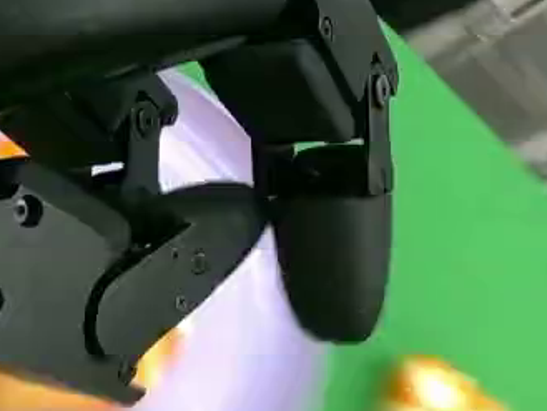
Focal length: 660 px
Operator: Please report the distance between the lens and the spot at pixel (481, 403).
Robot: 15.7 in
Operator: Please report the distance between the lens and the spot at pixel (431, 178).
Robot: 21.1 in
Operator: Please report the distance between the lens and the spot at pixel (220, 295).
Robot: 12.6 in
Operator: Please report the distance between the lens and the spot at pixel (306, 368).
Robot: 12.2 in
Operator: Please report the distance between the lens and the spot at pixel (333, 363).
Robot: 14.5 in
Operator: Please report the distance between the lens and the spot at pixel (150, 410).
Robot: 10.7 in
